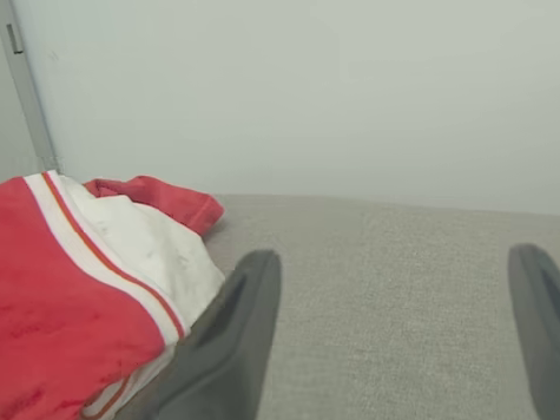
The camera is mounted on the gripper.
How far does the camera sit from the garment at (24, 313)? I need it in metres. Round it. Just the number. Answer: 0.31
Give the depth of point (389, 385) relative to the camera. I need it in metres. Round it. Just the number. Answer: 0.30
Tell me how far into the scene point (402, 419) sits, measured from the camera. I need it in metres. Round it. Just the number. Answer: 0.28
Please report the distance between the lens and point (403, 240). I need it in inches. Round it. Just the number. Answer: 18
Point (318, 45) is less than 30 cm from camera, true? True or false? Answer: False.
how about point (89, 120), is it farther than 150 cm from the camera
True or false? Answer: False.
